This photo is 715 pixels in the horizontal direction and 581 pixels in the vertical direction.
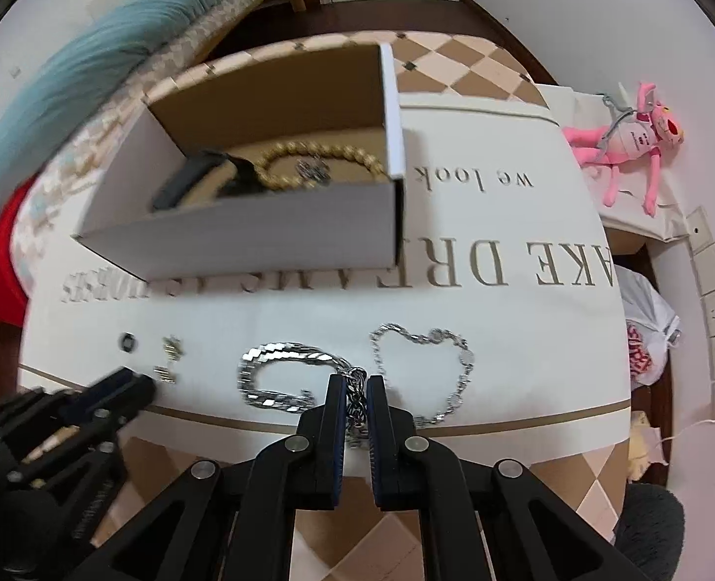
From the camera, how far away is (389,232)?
128 millimetres

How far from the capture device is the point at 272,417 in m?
0.141

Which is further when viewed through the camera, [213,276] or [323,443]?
[213,276]

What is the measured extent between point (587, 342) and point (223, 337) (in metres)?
0.208

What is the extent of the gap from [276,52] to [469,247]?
0.326 m

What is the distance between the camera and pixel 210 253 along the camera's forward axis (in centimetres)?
14.4

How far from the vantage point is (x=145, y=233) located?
4.68 inches

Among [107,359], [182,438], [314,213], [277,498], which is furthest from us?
[107,359]

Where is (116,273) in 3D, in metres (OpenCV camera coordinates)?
(-0.192, -0.016, 0.187)

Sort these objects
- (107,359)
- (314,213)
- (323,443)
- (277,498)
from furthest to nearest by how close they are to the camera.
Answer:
1. (107,359)
2. (314,213)
3. (323,443)
4. (277,498)

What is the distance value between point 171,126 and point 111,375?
18.5 centimetres

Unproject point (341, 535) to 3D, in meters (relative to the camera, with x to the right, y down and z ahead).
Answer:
(-0.008, 0.122, 0.116)

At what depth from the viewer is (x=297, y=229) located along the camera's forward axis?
0.125m

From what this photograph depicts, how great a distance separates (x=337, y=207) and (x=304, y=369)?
83 mm

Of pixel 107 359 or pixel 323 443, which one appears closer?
pixel 323 443

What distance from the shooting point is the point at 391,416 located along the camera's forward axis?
8.6cm

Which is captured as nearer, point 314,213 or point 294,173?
point 314,213

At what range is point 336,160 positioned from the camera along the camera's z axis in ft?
0.623

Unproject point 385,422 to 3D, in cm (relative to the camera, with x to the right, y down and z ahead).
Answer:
(0.8, 3.8, 8.3)

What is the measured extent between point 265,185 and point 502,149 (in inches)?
6.63

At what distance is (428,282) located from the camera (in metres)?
0.157

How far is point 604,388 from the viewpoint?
4.90 inches

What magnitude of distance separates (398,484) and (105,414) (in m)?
0.140
